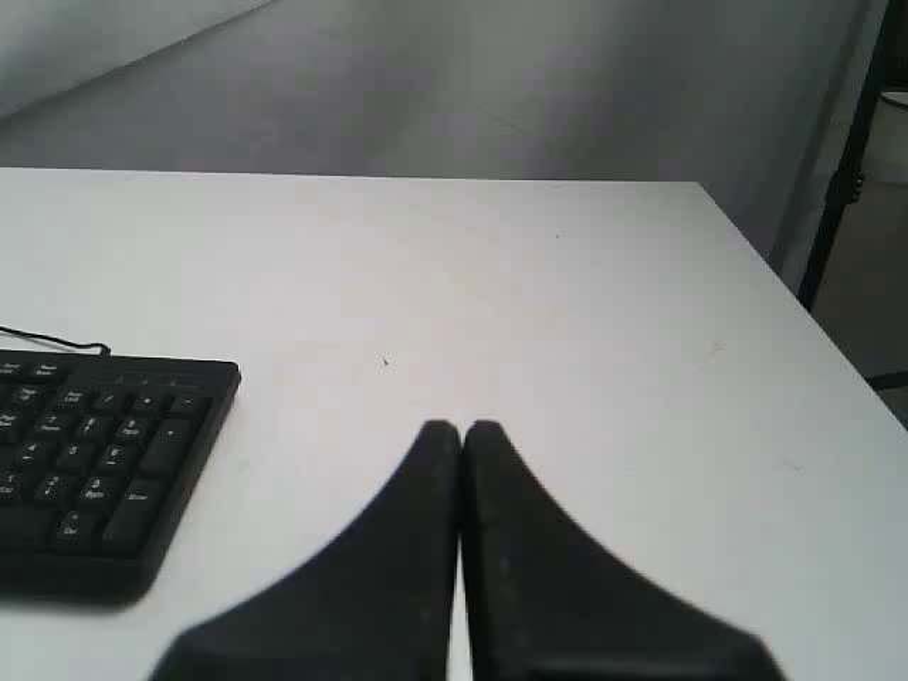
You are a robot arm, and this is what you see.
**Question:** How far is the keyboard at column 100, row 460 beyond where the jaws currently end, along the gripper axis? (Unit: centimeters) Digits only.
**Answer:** 19.0

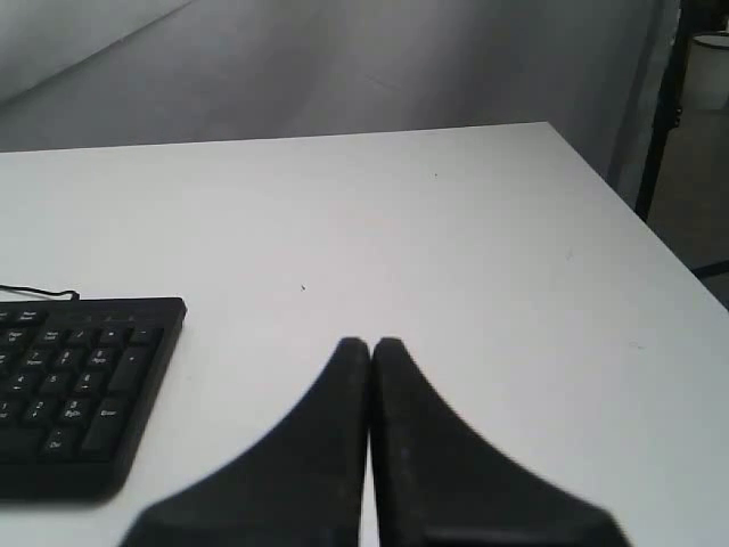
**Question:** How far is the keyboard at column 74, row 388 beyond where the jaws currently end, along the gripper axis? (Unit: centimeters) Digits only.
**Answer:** 18.2

